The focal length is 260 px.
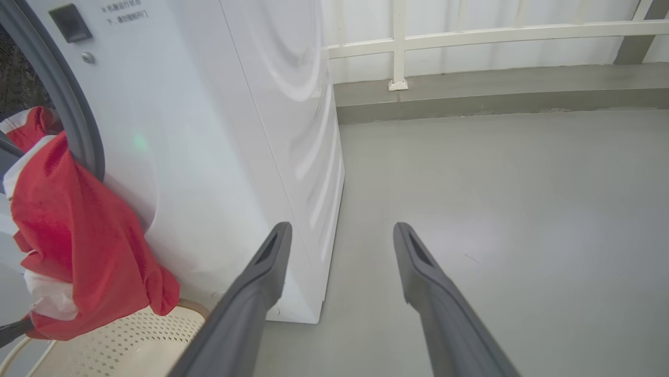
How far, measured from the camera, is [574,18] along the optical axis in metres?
0.82

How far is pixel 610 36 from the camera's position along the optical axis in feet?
2.73

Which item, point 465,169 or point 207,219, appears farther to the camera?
point 465,169

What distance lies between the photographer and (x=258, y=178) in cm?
23.0

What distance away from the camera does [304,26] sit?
37.1 centimetres

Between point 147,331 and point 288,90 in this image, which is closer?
point 288,90

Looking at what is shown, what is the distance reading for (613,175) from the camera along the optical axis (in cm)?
57.6

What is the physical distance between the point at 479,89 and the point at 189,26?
0.99 metres

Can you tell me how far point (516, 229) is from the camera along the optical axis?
514 mm

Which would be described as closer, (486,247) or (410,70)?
(486,247)

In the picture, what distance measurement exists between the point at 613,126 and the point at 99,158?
1.17 metres

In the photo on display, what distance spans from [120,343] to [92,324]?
228 mm

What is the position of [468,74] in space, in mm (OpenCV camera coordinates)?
(525, -531, 987)

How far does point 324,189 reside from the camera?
1.545 feet

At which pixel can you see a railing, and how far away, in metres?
[470,35], 0.840 metres

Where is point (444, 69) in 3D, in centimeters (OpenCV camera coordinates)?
(44.7, -57.0, 102.1)

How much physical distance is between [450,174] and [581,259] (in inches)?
12.93

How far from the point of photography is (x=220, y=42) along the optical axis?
0.18m
